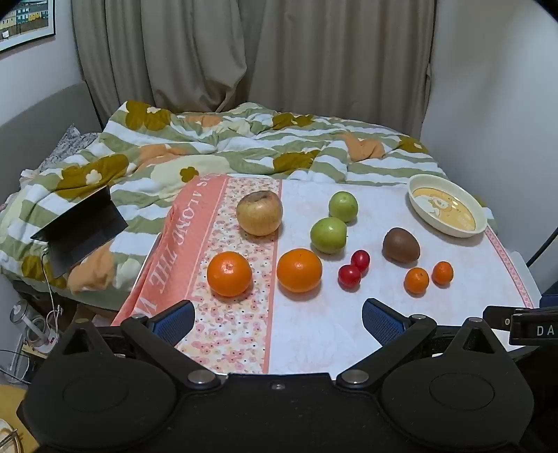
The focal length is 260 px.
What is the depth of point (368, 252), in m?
0.392
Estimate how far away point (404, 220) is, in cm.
45.2
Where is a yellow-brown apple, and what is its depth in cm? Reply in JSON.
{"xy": [259, 212], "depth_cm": 36.8}
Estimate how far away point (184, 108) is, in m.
1.313
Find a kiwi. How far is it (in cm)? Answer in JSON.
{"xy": [400, 244], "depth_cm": 36.0}
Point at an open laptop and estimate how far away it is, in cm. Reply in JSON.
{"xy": [83, 229], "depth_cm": 66.9}
